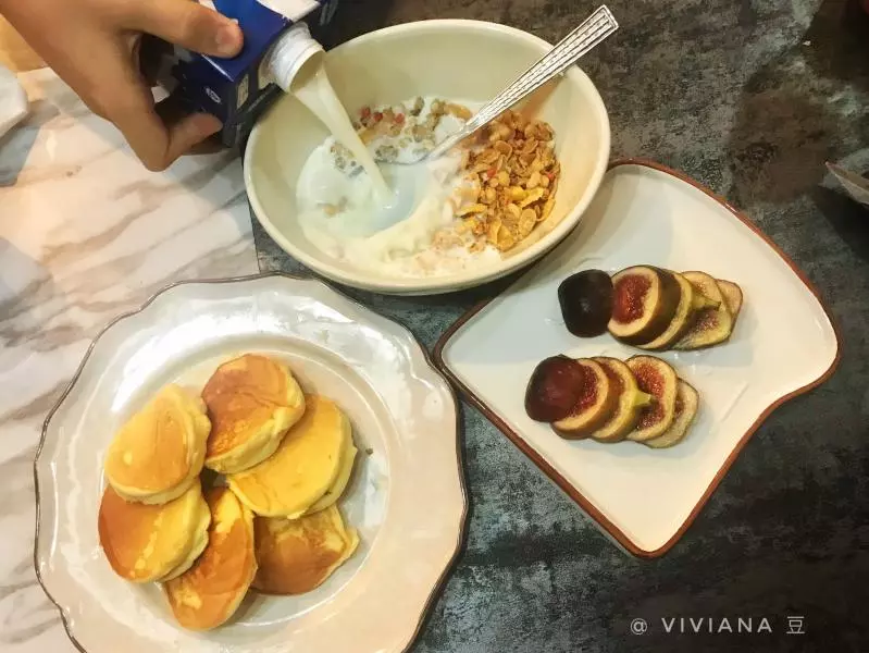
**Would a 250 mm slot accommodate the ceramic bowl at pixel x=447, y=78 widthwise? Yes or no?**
yes

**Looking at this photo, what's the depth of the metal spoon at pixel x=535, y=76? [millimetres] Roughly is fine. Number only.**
524

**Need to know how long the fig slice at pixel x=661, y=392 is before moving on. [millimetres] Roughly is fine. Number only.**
39

